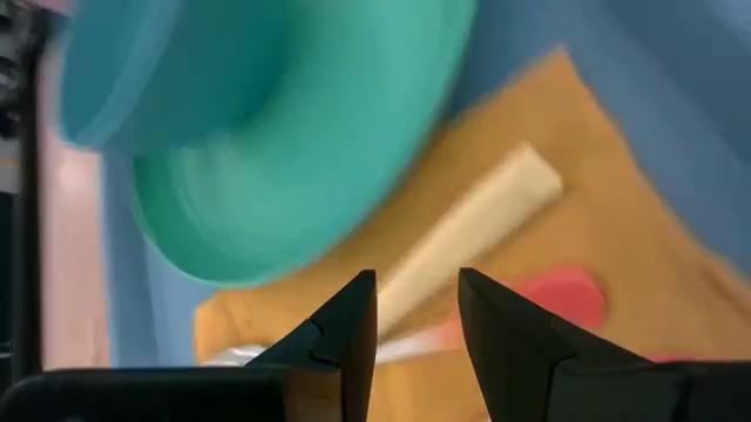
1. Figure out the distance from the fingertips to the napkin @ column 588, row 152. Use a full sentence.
Measured from the fingertips, the napkin @ column 588, row 152 is 0.080 m away.
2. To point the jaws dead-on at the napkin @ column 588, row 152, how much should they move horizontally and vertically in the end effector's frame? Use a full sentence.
To center the napkin @ column 588, row 152 on the tool axis, the gripper moves 0.064 m to the right and 0.030 m up.
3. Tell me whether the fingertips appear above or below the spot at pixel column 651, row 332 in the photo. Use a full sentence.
The fingertips appear above the spot at pixel column 651, row 332 in the photo.
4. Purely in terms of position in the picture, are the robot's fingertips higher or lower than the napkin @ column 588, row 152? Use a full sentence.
The robot's fingertips are lower in the picture.
